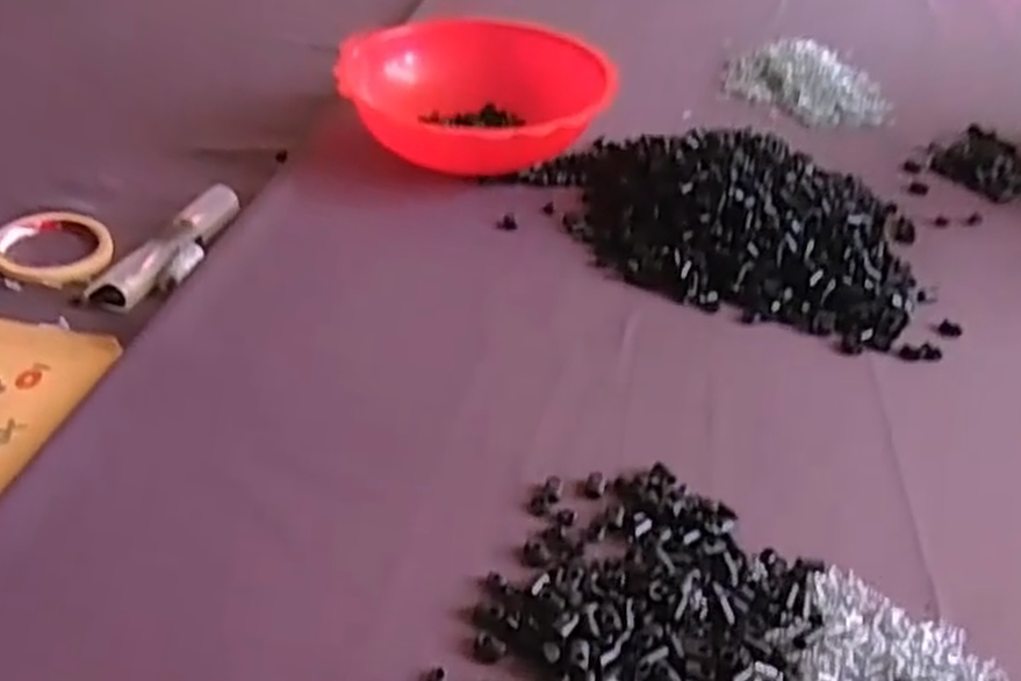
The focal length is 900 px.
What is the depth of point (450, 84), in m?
0.80
